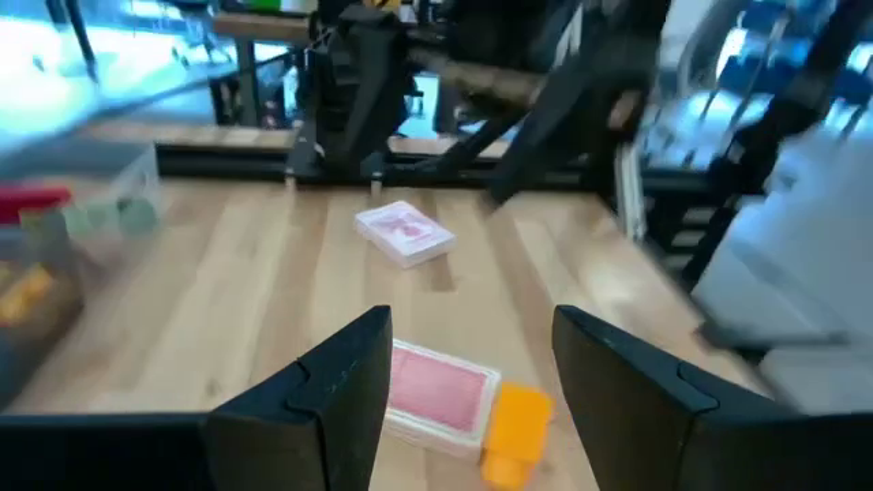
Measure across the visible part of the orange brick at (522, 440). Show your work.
Physical span ≈ 3.4 cm
Opposite edges: (487, 432), (546, 446)
Span in pixels = √((546 − 487)² + (446 − 432)²) = 61 px
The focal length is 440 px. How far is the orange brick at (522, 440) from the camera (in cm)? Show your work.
Distance = focal length × physical span / span in pixels = 440 × 3.4 / 61 = 24.5 cm
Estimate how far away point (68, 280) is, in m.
0.331
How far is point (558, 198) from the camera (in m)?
0.611
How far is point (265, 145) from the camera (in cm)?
65.4
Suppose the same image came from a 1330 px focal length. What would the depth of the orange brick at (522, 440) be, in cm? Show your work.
Distance = focal length × physical span / span in pixels = 1330 × 3.4 / 61 = 74.1 cm
